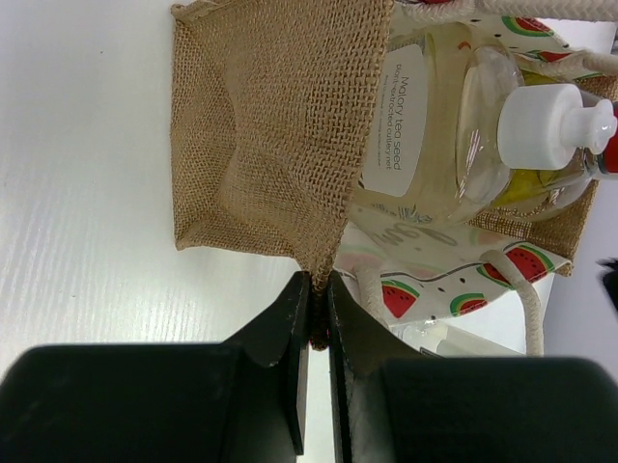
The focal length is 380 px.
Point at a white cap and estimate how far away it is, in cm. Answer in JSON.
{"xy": [546, 122], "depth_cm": 12.9}
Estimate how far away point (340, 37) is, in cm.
11.4
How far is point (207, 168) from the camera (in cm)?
21.0
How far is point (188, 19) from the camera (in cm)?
20.1
